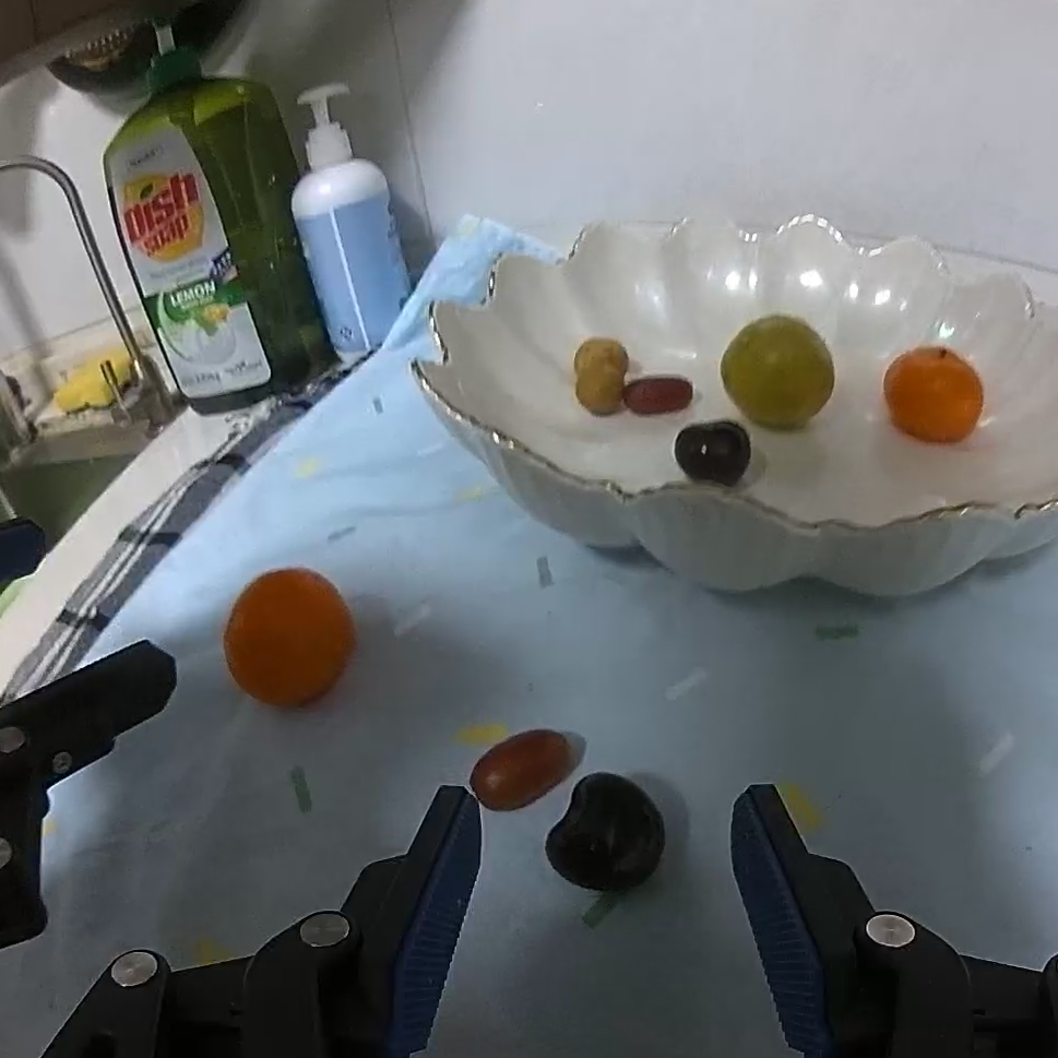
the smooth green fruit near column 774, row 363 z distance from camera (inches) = 10.1
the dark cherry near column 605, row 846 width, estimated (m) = 0.025
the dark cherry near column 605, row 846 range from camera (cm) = 15.1
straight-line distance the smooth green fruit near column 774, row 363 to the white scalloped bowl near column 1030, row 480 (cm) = 11.3
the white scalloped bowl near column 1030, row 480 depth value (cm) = 21.2
